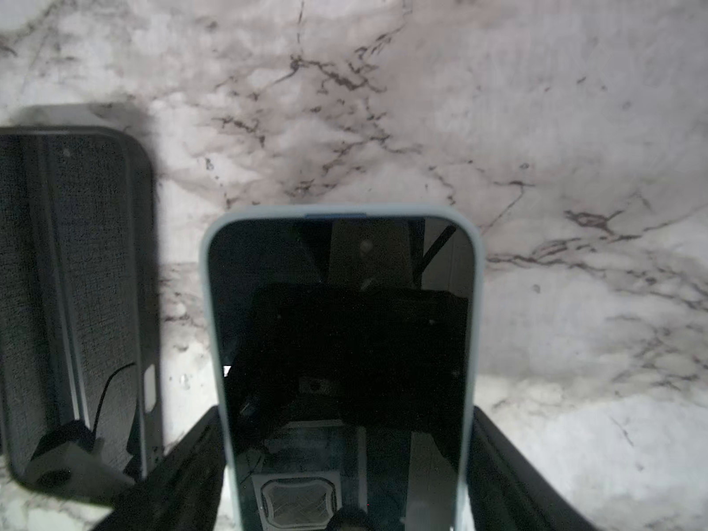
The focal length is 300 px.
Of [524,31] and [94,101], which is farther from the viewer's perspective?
[94,101]

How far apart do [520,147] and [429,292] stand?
5.9 centimetres

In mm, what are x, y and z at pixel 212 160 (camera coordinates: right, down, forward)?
(-56, -39, 115)

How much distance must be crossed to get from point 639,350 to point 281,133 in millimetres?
147

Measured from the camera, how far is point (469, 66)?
101 millimetres

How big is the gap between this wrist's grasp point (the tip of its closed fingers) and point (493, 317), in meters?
0.06

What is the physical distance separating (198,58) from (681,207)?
0.583ft

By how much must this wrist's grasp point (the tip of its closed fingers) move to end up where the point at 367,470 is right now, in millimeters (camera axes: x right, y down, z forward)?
(8, 13, 1)

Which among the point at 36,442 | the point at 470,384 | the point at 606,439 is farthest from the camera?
the point at 36,442

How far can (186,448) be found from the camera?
75mm

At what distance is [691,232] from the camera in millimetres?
100

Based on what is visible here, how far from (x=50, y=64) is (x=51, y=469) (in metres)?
0.17

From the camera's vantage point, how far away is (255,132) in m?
0.11

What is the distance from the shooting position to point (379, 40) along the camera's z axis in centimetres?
10.3

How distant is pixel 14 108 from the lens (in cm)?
12.3

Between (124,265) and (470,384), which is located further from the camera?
(124,265)

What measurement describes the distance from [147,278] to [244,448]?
0.240 ft

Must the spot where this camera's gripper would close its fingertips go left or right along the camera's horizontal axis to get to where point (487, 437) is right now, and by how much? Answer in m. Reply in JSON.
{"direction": "right", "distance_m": 0.038}

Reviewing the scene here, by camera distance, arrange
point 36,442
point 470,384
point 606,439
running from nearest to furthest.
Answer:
point 470,384, point 606,439, point 36,442

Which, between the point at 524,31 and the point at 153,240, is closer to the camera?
the point at 524,31

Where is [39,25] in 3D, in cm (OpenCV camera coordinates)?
(-13.2, -9.4, 11.7)

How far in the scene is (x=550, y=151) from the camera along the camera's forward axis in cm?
10.2

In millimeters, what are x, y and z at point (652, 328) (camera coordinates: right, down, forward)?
(102, 20, 105)

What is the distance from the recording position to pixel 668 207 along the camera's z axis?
10.0 cm

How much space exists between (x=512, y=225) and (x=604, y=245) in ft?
0.10

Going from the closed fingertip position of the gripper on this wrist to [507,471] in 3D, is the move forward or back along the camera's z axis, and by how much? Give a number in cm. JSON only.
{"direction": "back", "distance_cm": 2.6}

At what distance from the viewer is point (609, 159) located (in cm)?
10.0
